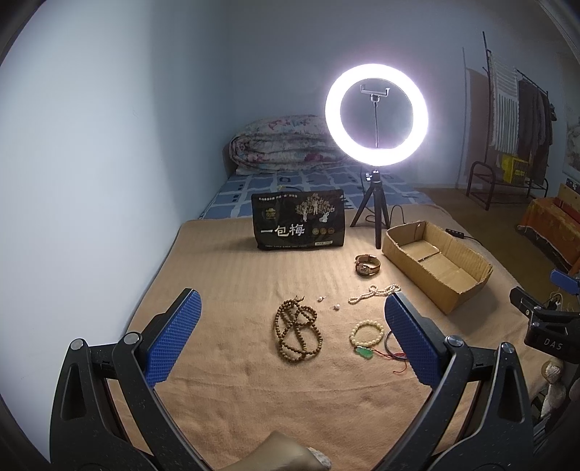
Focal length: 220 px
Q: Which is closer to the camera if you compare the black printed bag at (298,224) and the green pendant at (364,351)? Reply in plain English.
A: From the camera's viewpoint, the closer of the black printed bag at (298,224) and the green pendant at (364,351) is the green pendant.
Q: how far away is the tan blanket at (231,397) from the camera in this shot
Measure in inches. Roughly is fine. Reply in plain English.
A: The camera is separated from the tan blanket at (231,397) by 10in.
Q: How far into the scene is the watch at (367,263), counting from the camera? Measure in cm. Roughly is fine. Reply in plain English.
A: Measured from the camera, the watch at (367,263) is 51cm away.
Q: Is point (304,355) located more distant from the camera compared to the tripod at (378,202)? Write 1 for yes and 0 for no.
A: 0
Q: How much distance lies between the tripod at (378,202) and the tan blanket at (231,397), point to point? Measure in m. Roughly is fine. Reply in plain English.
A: The tan blanket at (231,397) lies at a distance from the tripod at (378,202) of about 0.55m.
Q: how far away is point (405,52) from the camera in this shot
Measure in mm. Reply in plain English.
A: Point (405,52) sits 1250mm from the camera.
